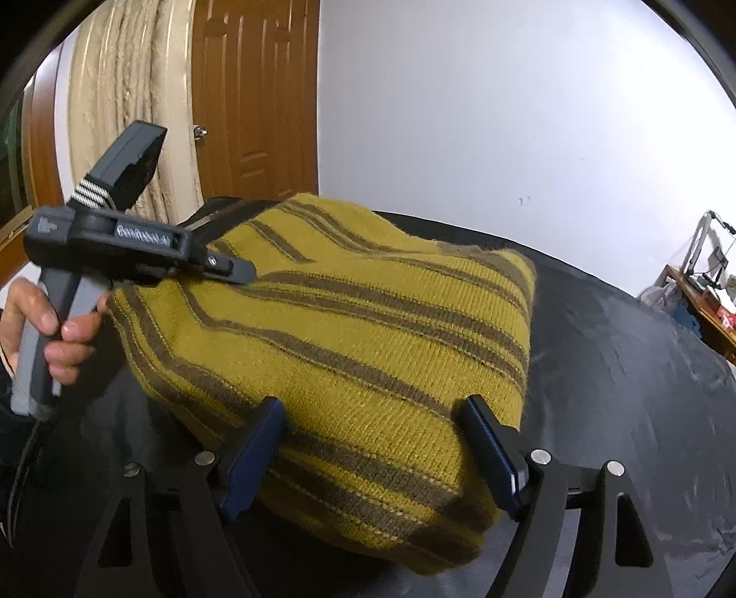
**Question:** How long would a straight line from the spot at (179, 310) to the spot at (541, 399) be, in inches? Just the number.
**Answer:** 10.0

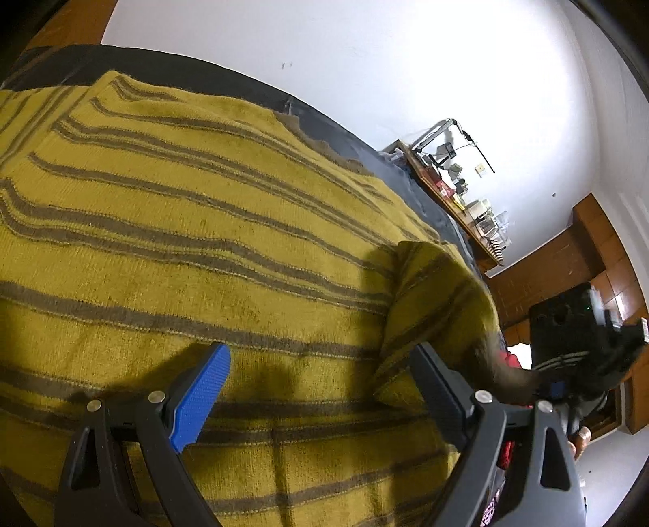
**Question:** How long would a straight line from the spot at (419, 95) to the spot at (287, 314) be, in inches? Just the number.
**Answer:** 70.4

